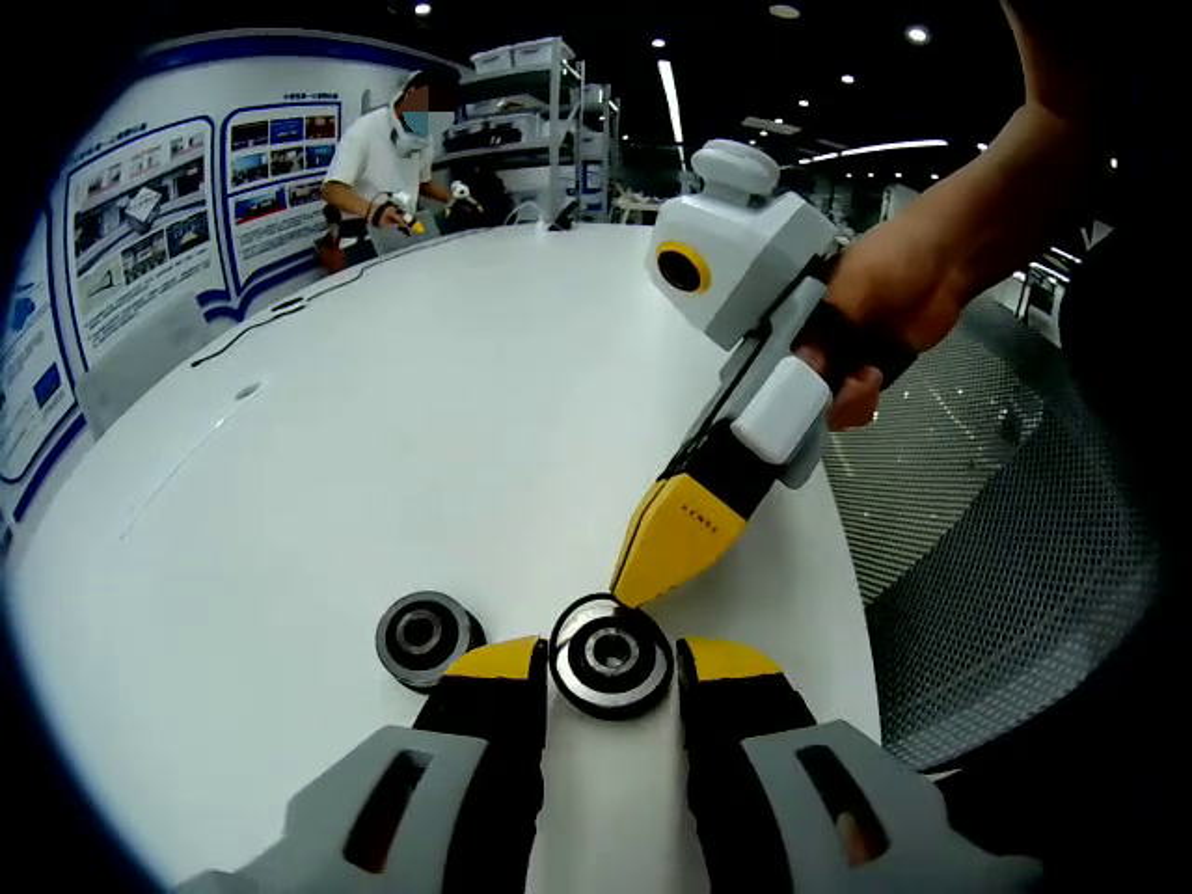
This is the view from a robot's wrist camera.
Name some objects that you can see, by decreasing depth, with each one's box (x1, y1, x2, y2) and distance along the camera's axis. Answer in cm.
1. metal storage shelf: [577, 84, 620, 222], 265.3 cm
2. white storage bin: [581, 129, 605, 158], 254.7 cm
3. white storage bin: [497, 166, 576, 197], 205.4 cm

